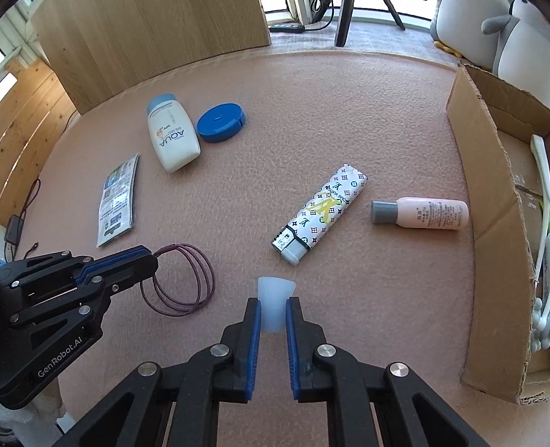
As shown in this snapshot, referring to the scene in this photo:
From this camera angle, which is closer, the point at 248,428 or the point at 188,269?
the point at 248,428

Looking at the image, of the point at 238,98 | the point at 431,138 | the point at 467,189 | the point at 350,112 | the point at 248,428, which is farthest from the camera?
the point at 238,98

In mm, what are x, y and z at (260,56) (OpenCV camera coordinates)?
(-21, -253, 289)

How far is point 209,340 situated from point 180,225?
9.6cm

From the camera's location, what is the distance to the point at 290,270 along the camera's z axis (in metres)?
0.151

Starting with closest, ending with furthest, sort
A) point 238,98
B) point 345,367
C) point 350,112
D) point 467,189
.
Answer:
point 345,367
point 467,189
point 350,112
point 238,98

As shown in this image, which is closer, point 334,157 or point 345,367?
point 345,367

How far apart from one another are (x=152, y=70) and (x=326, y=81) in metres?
0.358

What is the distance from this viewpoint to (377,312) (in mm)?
127

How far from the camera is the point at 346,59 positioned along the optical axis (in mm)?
246

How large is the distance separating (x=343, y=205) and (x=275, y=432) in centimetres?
15.7

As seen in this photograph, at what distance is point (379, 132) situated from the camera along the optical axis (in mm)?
183

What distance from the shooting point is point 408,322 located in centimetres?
12.0

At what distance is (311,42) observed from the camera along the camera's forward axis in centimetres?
28.6

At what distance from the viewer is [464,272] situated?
0.399 feet

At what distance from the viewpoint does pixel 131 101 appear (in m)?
0.342

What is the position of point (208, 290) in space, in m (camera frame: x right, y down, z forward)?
(-0.047, 0.047, 0.157)

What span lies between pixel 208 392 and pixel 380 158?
0.187m

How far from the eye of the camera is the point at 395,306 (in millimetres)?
126

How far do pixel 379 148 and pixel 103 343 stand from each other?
11.87 inches

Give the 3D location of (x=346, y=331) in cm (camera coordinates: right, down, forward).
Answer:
(4.4, 6.4, 12.7)

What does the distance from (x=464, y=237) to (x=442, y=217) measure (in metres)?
0.033

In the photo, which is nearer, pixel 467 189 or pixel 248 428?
pixel 248 428
